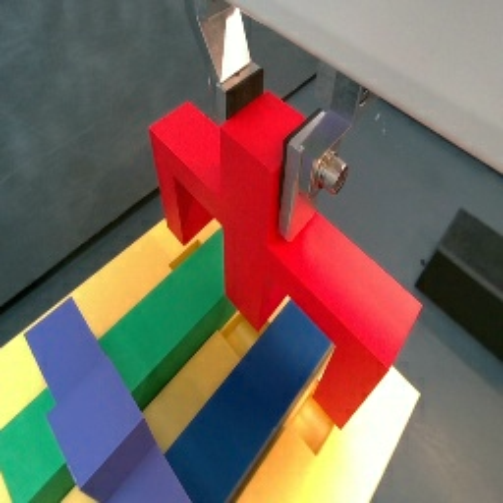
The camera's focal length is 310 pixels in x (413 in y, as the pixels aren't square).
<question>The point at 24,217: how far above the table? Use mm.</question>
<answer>41 mm</answer>
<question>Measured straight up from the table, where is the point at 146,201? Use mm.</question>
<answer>0 mm</answer>
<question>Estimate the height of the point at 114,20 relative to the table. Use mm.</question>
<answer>117 mm</answer>
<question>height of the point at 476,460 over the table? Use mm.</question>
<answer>0 mm</answer>
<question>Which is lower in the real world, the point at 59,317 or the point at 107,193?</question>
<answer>the point at 107,193</answer>
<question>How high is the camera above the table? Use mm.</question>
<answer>269 mm</answer>
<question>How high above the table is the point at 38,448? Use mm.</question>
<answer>82 mm</answer>
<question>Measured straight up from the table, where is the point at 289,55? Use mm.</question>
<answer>38 mm</answer>
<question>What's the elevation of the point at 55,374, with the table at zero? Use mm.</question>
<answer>97 mm</answer>
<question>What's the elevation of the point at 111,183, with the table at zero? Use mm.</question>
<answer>29 mm</answer>
